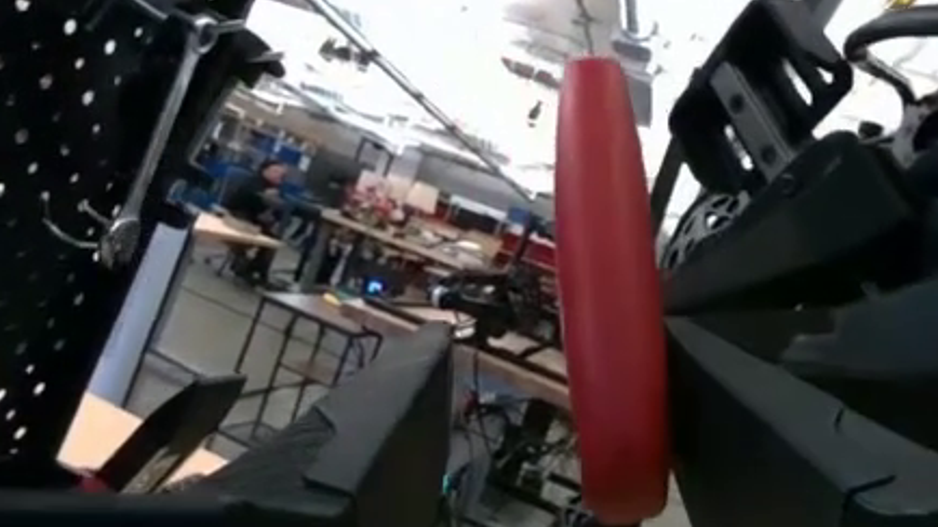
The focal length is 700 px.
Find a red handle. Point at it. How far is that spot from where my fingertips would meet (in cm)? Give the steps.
Where the fingertips would meet: at (564, 353), depth ~ 11.0 cm
Red handle: at (608, 271), depth ~ 9.0 cm
Forward = object depth - fingertip depth = 9.0 - 11.0 = -2.0 cm
Right of the fingertips ~ 0.4 cm
Down from the fingertips ~ -1.4 cm
Total distance = sqrt(forward**2 + right**2 + down**2) = sqrt((-2.0)**2 + 0.4**2 + (-1.4)**2) = 2.5 cm
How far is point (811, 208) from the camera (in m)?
0.156
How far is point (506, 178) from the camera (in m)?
5.383
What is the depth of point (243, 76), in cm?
32.7
